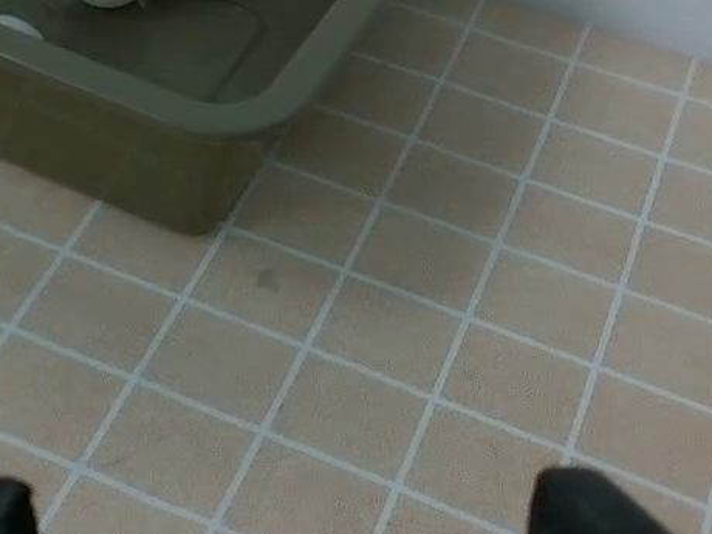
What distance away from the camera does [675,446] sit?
497 mm

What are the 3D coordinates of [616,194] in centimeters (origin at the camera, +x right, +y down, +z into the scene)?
(10.5, -3.0, 57.7)

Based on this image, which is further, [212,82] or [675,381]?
[212,82]

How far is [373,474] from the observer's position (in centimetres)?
47.1

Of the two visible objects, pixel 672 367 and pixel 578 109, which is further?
pixel 578 109

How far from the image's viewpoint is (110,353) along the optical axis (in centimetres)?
48.8

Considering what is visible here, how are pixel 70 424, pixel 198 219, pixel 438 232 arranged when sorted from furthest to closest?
1. pixel 438 232
2. pixel 198 219
3. pixel 70 424

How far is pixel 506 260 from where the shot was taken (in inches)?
21.43

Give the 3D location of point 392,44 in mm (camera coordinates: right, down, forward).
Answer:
(16, -99, 622)

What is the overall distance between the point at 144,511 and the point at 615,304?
0.647 feet

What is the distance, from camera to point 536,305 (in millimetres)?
530

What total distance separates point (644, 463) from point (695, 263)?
0.101 metres

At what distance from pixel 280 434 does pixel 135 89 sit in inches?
4.97

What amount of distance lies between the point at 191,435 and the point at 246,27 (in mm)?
209

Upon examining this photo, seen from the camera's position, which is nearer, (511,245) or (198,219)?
(198,219)

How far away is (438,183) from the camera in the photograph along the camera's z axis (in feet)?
1.859

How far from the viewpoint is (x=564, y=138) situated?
1.950 ft

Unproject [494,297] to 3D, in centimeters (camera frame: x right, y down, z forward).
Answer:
(5.1, 1.1, 53.1)

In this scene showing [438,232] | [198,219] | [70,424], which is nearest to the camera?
[70,424]

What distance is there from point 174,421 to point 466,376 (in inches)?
4.17

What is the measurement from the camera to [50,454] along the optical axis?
457 mm

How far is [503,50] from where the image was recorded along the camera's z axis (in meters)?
0.629

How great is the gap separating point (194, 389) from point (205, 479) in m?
0.036
